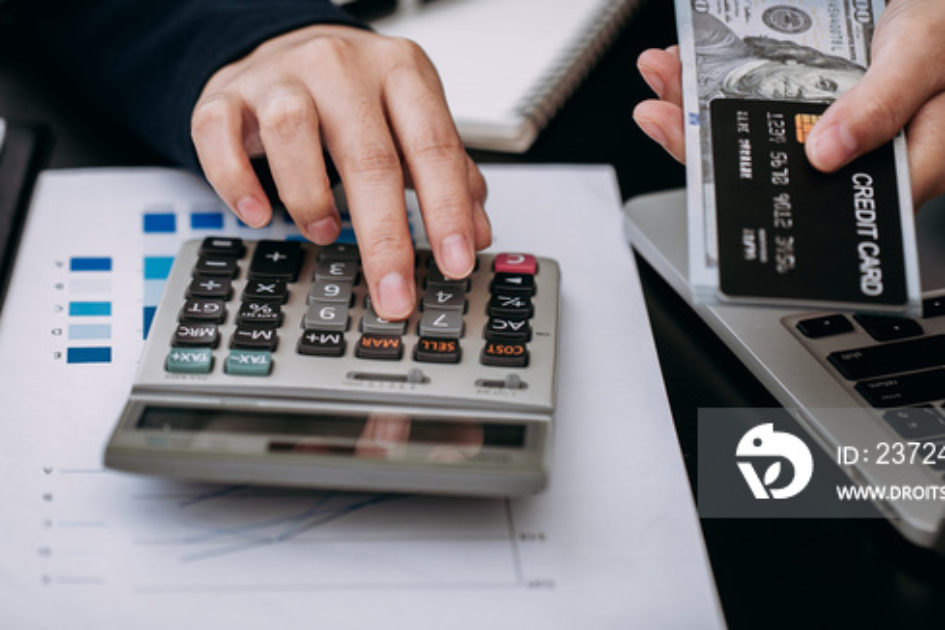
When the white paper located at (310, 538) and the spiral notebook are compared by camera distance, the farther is the spiral notebook.
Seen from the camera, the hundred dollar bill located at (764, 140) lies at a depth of 51.6 centimeters.
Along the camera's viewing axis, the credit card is 49.8 centimeters out.
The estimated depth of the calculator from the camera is 51.2 centimeters.
